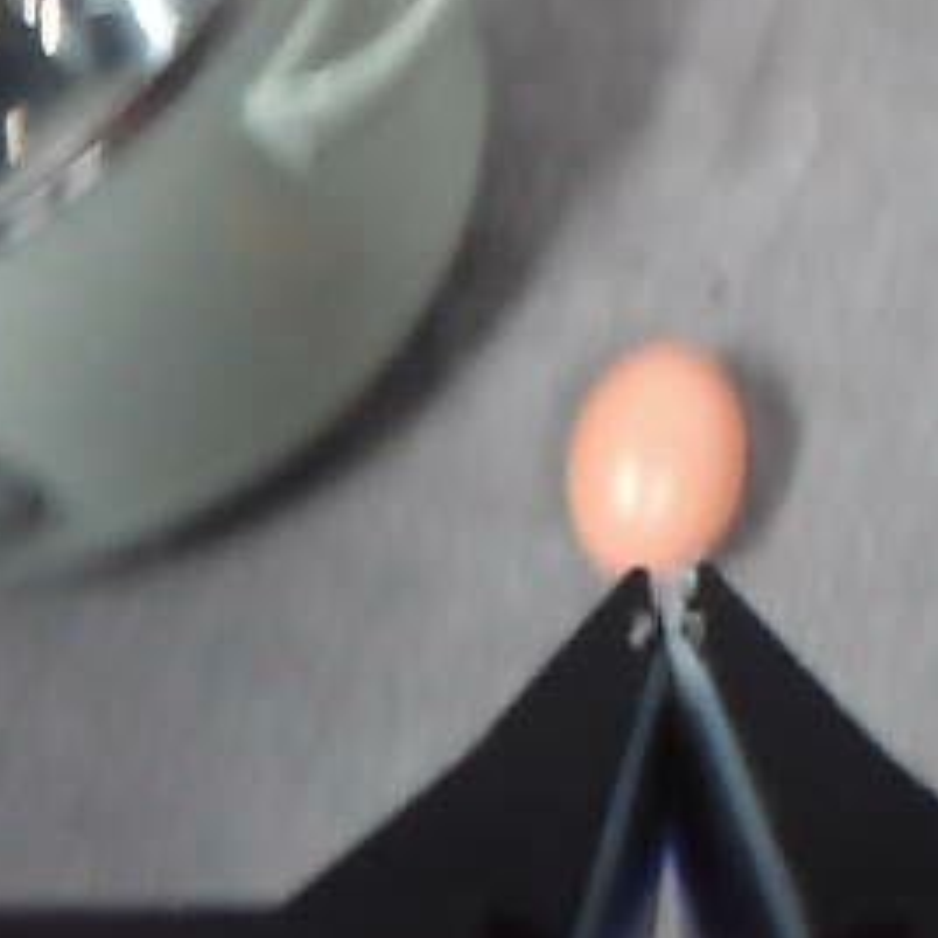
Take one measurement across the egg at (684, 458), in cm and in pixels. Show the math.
Actual size ≈ 4.3 cm
Endpoints: (568, 458), (750, 458)
Apparent size = 750 − 568 = 182 px
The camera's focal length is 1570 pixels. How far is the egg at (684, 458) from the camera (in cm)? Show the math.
Distance = focal length × actual size ÷ apparent size = 1570 × 4.3 ÷ 182 = 37.1 cm
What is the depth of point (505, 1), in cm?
50.2
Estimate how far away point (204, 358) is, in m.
0.36
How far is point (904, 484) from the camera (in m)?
0.39
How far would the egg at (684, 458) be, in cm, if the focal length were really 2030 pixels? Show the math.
Distance = focal length × actual size ÷ apparent size = 2030 × 4.3 ÷ 182 = 48.0 cm
